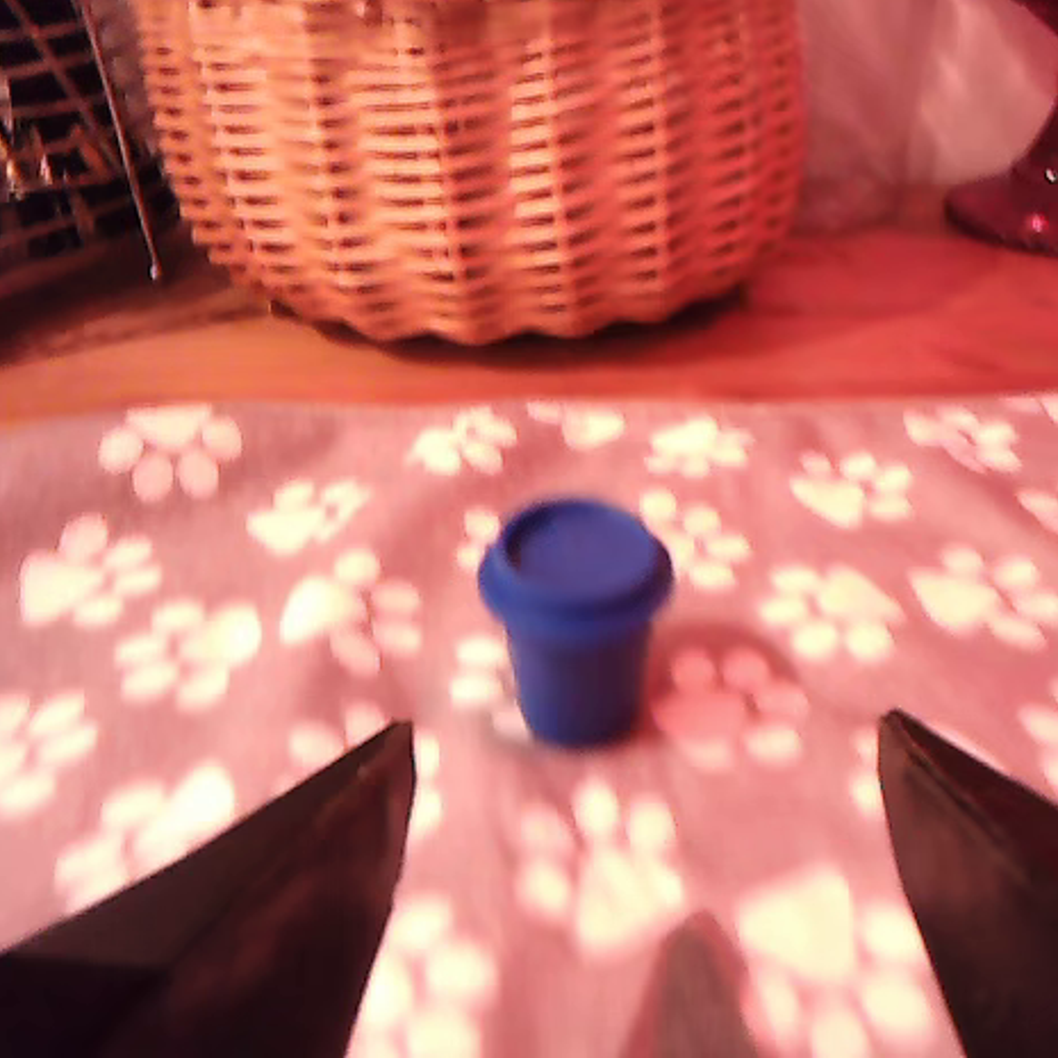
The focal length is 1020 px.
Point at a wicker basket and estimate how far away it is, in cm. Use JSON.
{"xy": [476, 139], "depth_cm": 28.8}
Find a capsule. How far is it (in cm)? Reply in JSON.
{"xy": [574, 617], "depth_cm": 17.8}
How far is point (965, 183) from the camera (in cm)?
45.9
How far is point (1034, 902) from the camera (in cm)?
8.7
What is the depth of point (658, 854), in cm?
18.3
